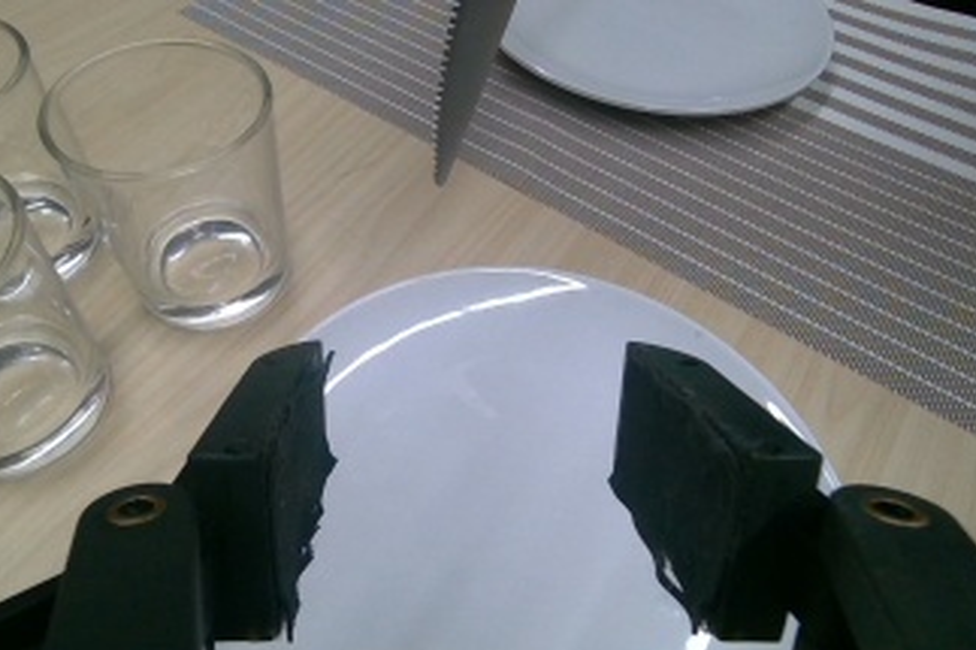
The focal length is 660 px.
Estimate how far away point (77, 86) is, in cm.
22.1
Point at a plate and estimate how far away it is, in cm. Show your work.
Pixel: (666, 55)
Opposite edges: (512, 57), (829, 57)
Span in pixels = 829 - 512 = 317 px
Actual span ≈ 17.2 cm
Depth = focal length * actual span / span in pixels = 660 * 17.2 / 317 = 35.8 cm
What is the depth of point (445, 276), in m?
0.25
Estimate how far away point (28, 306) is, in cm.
18.6
